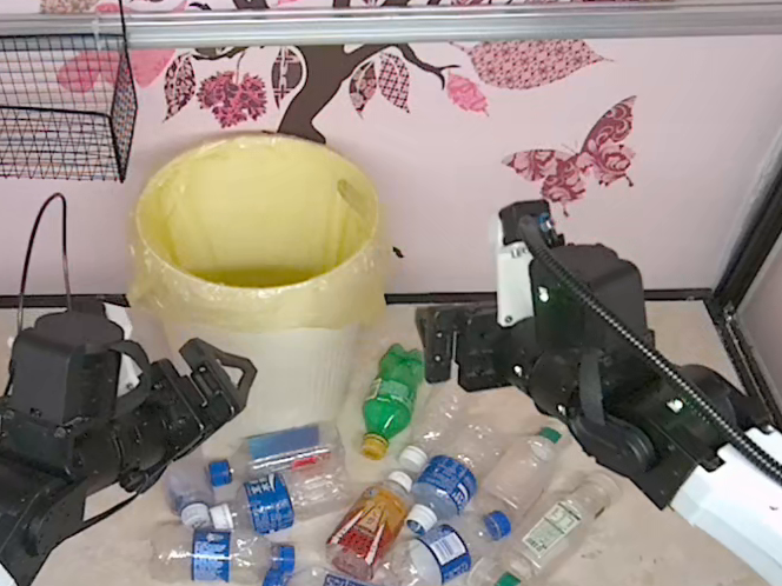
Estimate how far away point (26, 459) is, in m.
0.536
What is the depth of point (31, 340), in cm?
51.8
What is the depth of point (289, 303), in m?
0.841
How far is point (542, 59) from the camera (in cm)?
101.8
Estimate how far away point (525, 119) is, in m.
1.076
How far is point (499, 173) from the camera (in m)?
1.146
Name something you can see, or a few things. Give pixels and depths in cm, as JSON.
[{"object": "clear slim bottle beside bin", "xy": [189, 487], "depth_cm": 101.2}]
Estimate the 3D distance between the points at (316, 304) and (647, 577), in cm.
49.0
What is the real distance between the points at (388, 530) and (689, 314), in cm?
60.1
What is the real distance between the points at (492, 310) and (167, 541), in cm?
48.0
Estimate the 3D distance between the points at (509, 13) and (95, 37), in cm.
45.9
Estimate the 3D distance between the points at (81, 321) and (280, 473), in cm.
47.0
